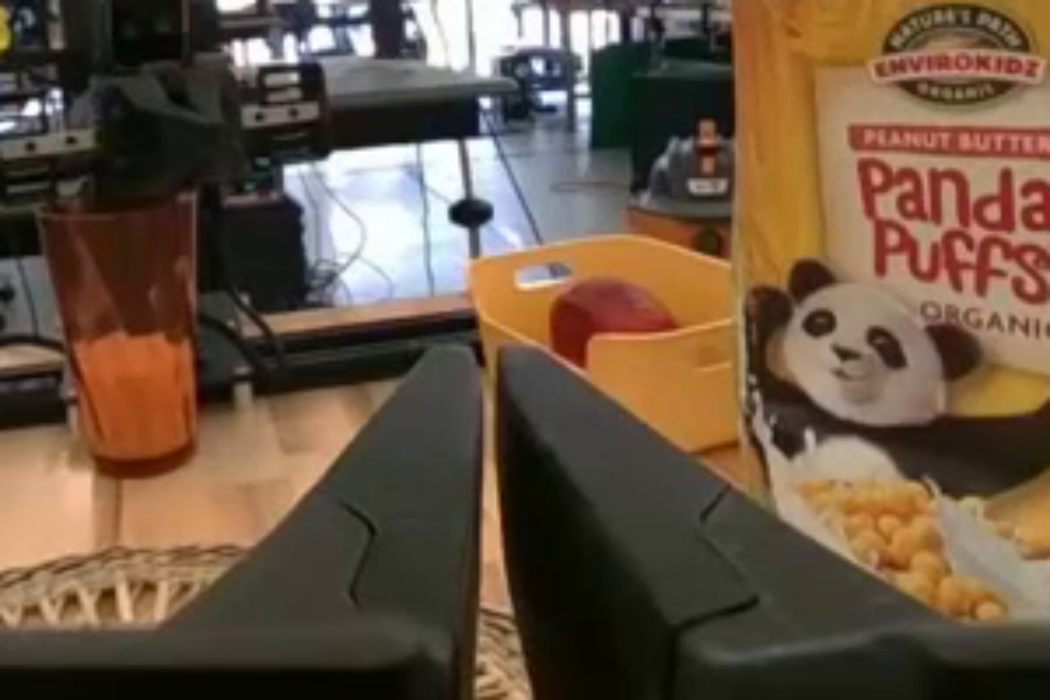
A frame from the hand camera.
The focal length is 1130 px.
Is the cup narrower than a width of 30 mm? no
Answer right or left: where is the bin at (680, 358) relative to the cup in the photo? right
Which way must the cereal box at (1013, 278) move to reach the cup, left or right? left
With respect to the camera, is the cup moved farther or closer when it's brought to the cereal box at (1013, 278)? closer
What is the depth of the cereal box at (1013, 278) relative to the bin at (680, 358), as seen from the camera: farther or closer? closer
